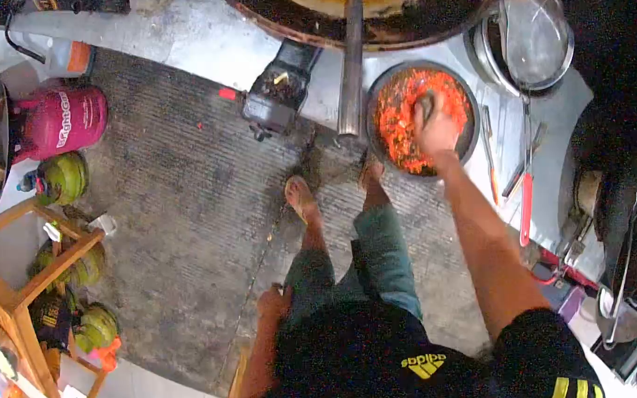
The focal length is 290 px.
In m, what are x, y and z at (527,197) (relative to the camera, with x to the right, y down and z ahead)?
(0.425, -0.009, 0.477)

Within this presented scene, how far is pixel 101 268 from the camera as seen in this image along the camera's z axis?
115.1 cm

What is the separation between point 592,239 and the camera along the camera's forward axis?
65.8 cm

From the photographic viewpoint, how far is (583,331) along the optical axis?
105.0 cm

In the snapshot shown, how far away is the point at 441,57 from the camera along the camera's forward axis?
1.760 ft

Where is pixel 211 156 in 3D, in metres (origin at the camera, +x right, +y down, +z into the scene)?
(-0.453, -0.184, 1.150)

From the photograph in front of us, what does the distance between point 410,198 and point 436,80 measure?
0.802 metres

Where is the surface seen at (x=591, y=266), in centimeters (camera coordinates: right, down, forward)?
(104.4, 24.5, 70.5)

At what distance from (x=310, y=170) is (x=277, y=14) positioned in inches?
33.85

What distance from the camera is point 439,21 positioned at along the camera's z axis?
14.74 inches

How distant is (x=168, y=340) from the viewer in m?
1.343

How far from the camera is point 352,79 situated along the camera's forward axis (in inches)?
12.24

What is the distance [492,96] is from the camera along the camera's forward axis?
578 mm

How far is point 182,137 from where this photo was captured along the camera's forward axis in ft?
3.719

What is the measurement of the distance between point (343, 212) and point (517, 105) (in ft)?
2.737

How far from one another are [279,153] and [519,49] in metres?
0.926
